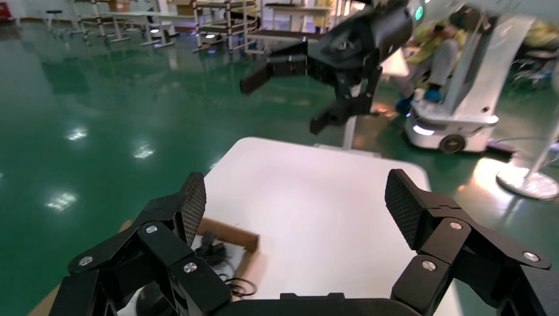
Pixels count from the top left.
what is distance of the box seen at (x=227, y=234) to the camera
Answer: 56.7 cm.
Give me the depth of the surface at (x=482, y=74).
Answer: I'd estimate 162.7 cm.
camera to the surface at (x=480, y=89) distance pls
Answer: About 168.0 cm.
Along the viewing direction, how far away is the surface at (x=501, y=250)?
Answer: It's about 9.4 cm away.
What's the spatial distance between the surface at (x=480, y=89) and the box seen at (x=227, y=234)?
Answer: My estimate is 179.5 cm.
